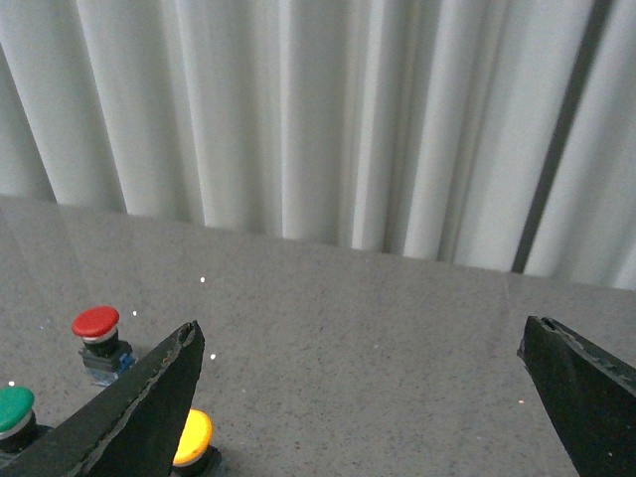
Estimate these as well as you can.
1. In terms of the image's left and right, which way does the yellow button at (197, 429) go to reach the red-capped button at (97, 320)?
left
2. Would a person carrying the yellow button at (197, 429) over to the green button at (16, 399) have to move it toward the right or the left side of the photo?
left
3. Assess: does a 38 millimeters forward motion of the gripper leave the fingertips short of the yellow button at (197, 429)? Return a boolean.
True
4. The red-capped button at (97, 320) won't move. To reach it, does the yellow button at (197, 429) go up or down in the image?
up
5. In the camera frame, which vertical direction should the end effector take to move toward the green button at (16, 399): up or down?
down
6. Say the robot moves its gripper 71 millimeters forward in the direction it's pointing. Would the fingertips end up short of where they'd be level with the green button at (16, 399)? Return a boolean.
True
